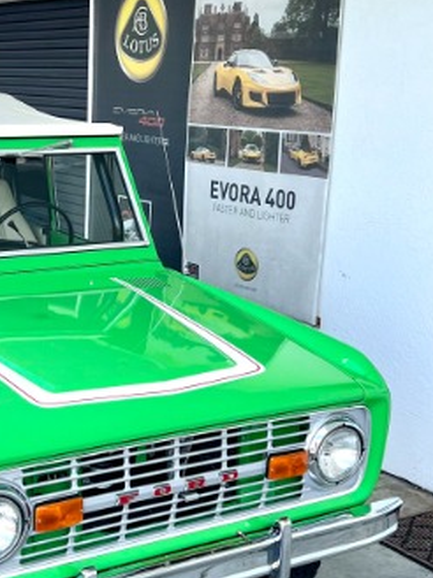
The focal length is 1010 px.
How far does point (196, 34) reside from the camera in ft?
21.8

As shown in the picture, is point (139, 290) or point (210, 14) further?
point (210, 14)

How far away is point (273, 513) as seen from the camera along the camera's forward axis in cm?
342

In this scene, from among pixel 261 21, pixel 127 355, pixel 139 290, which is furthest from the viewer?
pixel 261 21

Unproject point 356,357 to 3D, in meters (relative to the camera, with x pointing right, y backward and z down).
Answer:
(0.51, -3.82, 0.25)

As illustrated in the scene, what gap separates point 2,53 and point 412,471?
590cm

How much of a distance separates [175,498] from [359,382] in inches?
33.3

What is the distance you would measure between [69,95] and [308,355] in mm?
5348

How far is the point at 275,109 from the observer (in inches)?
240

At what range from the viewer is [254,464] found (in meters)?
3.34

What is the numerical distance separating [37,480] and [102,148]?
2152 mm

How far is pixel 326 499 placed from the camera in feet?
11.7

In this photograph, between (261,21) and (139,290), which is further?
(261,21)

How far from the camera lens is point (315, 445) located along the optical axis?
3.48m

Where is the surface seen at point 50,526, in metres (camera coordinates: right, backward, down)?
(-0.48, -2.90, 0.69)

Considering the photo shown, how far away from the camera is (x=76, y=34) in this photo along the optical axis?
325 inches

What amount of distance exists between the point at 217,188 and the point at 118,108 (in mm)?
1397

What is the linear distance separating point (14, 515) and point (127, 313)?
1.29 metres

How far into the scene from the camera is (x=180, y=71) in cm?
685

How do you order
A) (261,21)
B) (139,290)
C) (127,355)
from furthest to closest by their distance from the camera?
1. (261,21)
2. (139,290)
3. (127,355)

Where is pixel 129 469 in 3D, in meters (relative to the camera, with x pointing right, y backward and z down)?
(-0.26, -3.05, 0.55)

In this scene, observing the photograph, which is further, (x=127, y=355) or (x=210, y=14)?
(x=210, y=14)

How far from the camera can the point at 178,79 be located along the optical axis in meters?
6.88
